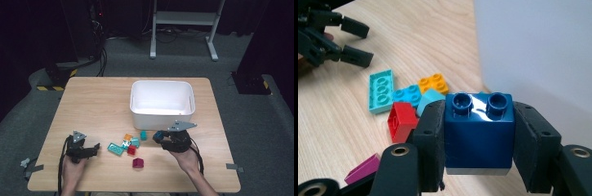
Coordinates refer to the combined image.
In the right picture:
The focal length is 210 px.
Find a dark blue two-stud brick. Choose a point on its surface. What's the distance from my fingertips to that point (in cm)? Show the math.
Where the fingertips would meet: at (477, 123), depth: about 11.2 cm
Dark blue two-stud brick: at (478, 128), depth: about 9.5 cm
Ahead = object depth - fingertip depth = 9.5 - 11.2 = -1.7 cm
Right of the fingertips: about -0.1 cm
Down from the fingertips: about 0.1 cm
Straight-line distance = sqrt(ahead^2 + right^2 + down^2) = sqrt((-1.7)^2 + (-0.1)^2 + 0.1^2) = 1.7 cm
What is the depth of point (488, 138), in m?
0.096
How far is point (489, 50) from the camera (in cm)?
19.1
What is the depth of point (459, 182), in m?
0.194
